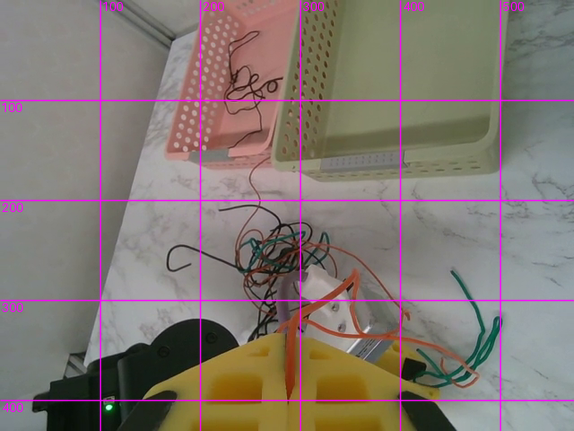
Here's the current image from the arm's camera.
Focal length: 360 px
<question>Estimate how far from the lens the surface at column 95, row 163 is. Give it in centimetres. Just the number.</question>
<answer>73.5</answer>
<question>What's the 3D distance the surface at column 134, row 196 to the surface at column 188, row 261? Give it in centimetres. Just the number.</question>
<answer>24.9</answer>
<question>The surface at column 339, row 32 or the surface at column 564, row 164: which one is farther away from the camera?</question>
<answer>surface at column 339, row 32</answer>
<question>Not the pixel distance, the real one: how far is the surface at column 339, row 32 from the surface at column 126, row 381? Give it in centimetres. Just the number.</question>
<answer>45.3</answer>
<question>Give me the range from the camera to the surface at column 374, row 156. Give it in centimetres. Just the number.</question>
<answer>29.8</answer>
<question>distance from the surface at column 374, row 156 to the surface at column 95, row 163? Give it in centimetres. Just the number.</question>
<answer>64.8</answer>
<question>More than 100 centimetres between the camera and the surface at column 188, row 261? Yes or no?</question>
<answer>no</answer>
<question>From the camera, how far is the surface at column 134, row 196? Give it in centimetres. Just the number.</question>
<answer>71.5</answer>
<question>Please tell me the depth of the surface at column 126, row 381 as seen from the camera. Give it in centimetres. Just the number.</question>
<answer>19.0</answer>
